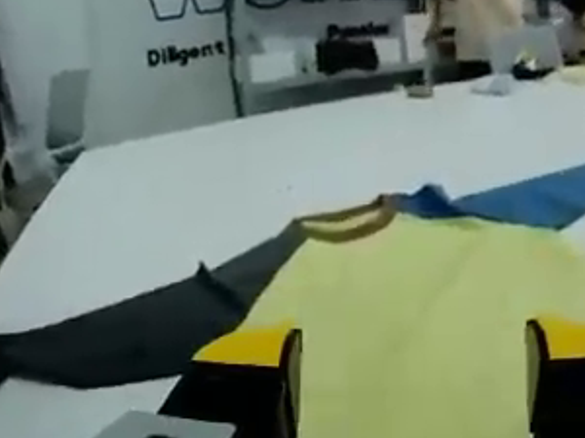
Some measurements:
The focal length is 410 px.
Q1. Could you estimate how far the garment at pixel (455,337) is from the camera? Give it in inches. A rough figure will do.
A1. 11 inches

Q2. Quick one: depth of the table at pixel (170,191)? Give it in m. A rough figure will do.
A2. 0.69 metres

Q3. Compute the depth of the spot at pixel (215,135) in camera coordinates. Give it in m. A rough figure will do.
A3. 1.02 metres

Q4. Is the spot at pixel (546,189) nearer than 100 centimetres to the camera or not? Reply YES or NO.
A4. YES

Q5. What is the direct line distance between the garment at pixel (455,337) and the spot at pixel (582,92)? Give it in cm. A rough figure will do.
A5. 111 centimetres

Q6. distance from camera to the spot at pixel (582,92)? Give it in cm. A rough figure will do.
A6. 98 centimetres

